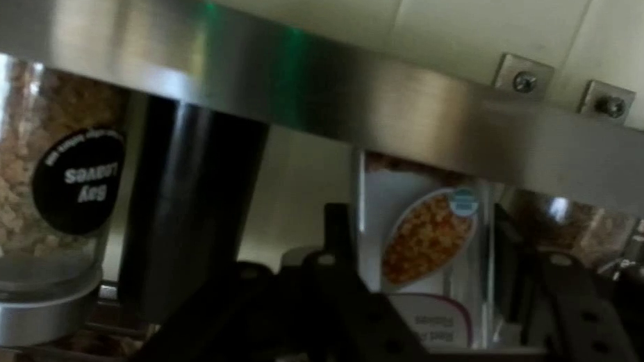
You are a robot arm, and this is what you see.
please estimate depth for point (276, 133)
approx. 21.9 centimeters
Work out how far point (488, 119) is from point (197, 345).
approx. 9.5 centimeters
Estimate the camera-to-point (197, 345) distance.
approx. 9.4 centimeters
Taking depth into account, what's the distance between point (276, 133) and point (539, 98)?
approx. 11.8 centimeters
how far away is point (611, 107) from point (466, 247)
approx. 13.5 centimeters
